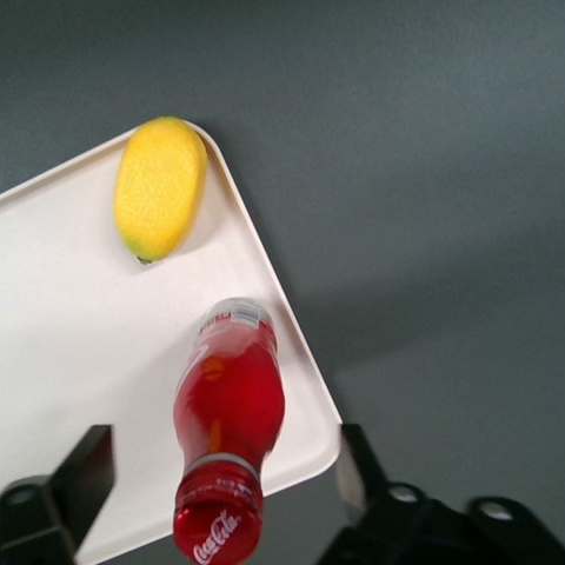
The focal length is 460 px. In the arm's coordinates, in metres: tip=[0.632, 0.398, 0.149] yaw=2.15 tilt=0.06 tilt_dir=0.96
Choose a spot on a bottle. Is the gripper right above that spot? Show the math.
Bottle: at (228, 406)
Spot straight below the gripper: (220, 438)
Offset right in the image ~ 0.002 m
Offset up in the image ~ 0.007 m
Image right, in the arm's axes = (cos(yaw), sin(yaw)) = (cos(2.15), sin(2.15)) = (-0.547, 0.837)
Image up, in the arm's axes = (-sin(yaw), cos(yaw)) = (-0.837, -0.547)
Move = offset right * image right + offset up * image up = 0.002 * (-0.547, 0.837) + 0.007 * (-0.837, -0.547) = (-0.007, -0.002) m
New position = tip + move = (0.632, 0.398) + (-0.007, -0.002) = (0.625, 0.396) m
Length of the move = sqrt((-0.007)**2 + (-0.002)**2) = 0.007 m
Lined up (within 0.02 m)? 0.007 < 0.02, so yes
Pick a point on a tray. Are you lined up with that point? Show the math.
Tray: at (20, 330)
Spot straight below the gripper: (220, 438)
Offset right in the image ~ -0.144 m
Offset up in the image ~ -0.004 m
Image right, in the arm's axes = (cos(yaw), sin(yaw)) = (cos(2.15), sin(2.15)) = (-0.547, 0.837)
Image up, in the arm's axes = (-sin(yaw), cos(yaw)) = (-0.837, -0.547)
Move = offset right * image right + offset up * image up = -0.144 * (-0.547, 0.837) + (-0.004) * (-0.837, -0.547) = (0.082, -0.118) m
New position = tip + move = (0.632, 0.398) + (0.082, -0.118) = (0.714, 0.280) m
Length of the move = sqrt(0.082**2 + (-0.118)**2) = 0.144 m
Lined up (within 0.02 m)? 0.144 >= 0.02, so no
